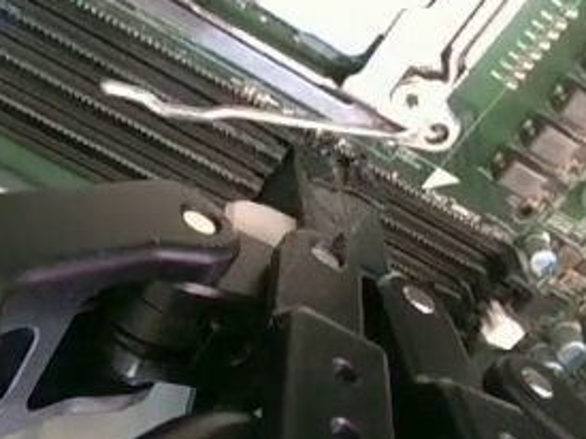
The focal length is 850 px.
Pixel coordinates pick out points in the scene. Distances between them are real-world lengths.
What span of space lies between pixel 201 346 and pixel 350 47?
0.088m

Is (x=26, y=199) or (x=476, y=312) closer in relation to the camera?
(x=26, y=199)

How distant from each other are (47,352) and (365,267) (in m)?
0.052

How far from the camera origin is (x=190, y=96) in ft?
0.625

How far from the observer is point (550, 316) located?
0.227 m

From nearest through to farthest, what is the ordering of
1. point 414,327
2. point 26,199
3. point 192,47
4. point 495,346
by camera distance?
1. point 26,199
2. point 414,327
3. point 192,47
4. point 495,346

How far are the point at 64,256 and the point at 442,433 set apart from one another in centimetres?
4.7

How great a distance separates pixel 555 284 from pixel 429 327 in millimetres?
113

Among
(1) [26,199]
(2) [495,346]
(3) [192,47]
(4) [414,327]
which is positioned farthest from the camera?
(2) [495,346]

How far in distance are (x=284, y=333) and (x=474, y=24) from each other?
0.349ft

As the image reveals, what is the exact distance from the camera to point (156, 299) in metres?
0.105

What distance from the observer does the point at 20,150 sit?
0.198 m

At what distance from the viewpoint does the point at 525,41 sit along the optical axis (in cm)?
18.6

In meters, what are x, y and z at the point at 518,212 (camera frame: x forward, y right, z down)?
(0.210, 0.055, -0.002)

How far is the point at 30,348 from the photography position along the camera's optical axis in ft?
0.301

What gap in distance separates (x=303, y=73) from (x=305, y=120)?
1.3 cm

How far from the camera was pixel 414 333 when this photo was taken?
0.116 m

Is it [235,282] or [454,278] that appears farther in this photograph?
[454,278]

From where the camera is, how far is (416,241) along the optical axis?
21.1cm

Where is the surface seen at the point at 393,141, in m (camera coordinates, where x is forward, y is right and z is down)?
(0.196, 0.023, -0.018)

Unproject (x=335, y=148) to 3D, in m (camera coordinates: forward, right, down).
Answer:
(0.200, 0.010, -0.017)

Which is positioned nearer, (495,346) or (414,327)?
(414,327)

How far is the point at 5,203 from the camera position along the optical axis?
0.094 meters
